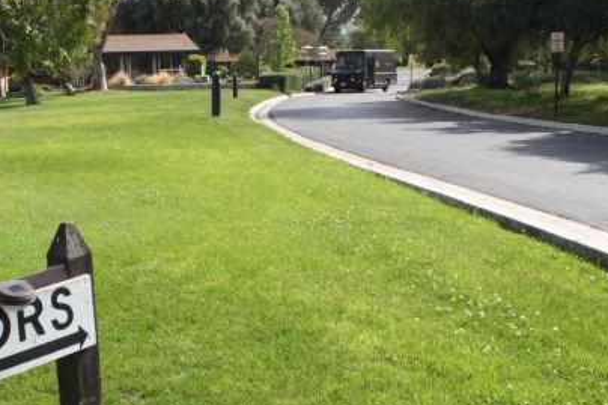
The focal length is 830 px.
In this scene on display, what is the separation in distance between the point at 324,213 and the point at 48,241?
3.11m

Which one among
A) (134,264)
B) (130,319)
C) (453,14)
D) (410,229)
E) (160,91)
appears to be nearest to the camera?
(130,319)

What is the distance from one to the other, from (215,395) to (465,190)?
7868mm

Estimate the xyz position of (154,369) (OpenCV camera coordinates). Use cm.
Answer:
(-92, 103, 499)

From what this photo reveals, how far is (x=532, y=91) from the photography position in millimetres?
34522

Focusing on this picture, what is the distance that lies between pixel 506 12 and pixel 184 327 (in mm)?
27639

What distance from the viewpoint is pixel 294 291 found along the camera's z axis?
6387 millimetres

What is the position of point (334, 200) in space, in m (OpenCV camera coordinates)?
(0.36, -0.01, 10.21)

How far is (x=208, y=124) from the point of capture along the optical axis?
21.6 meters

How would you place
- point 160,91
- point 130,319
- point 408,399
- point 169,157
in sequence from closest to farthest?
point 408,399 → point 130,319 → point 169,157 → point 160,91

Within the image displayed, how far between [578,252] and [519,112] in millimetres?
21172

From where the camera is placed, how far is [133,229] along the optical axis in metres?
8.49

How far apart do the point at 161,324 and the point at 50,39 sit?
4.70m

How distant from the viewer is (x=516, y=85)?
3940 centimetres

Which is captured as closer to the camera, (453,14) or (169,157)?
(169,157)

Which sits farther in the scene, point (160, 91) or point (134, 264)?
point (160, 91)

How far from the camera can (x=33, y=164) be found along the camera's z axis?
13618 millimetres

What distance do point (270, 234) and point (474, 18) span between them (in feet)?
85.6

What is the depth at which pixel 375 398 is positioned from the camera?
452 cm

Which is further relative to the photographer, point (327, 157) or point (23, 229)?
point (327, 157)

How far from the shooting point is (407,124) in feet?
83.1

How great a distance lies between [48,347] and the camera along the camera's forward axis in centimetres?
339

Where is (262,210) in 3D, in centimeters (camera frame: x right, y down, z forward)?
(-48, 9, 955)
